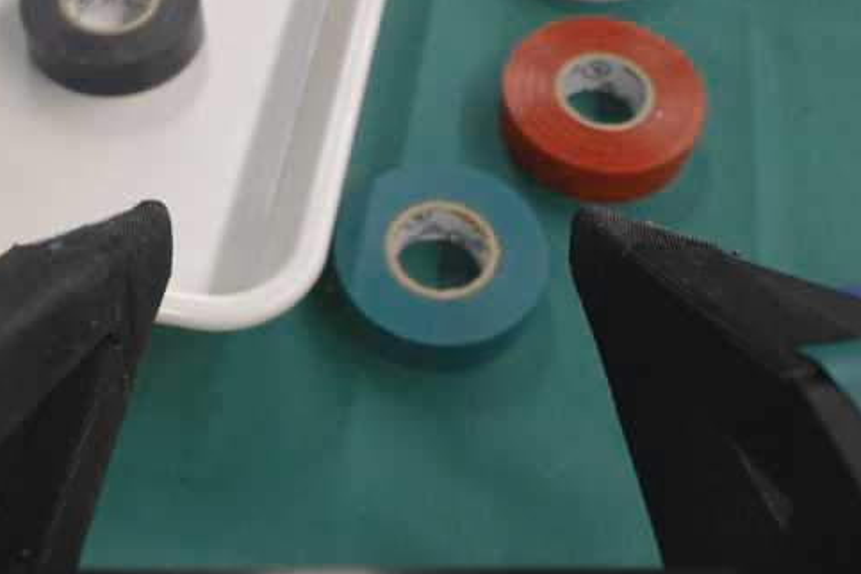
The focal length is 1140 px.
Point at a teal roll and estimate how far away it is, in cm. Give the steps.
Pixel: (453, 316)
Endpoints: (336, 267), (548, 267)
Size in the image = 548 - 336 = 212 px
Real size ≈ 6.8 cm
Depth = focal length × real size / size in the image = 1140 × 6.8 / 212 = 36.6 cm
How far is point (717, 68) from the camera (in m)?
0.44
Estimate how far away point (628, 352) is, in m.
0.14
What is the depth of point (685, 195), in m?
0.41
